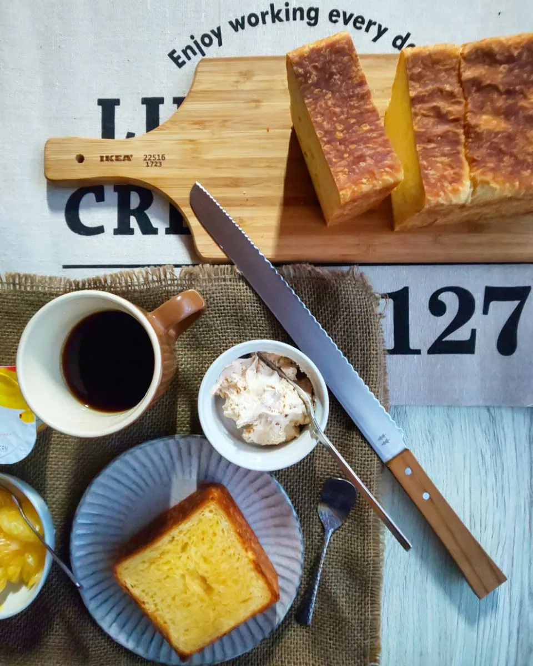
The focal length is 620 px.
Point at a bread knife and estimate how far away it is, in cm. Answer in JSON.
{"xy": [349, 392], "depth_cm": 43.5}
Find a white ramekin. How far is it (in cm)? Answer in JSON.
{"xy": [227, 426], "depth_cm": 40.0}
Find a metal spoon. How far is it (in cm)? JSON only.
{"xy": [340, 458], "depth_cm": 39.6}
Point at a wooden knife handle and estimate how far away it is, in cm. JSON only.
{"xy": [447, 525], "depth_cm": 45.3}
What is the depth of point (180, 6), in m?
0.49
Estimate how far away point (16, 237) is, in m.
0.49
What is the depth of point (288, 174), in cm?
47.3
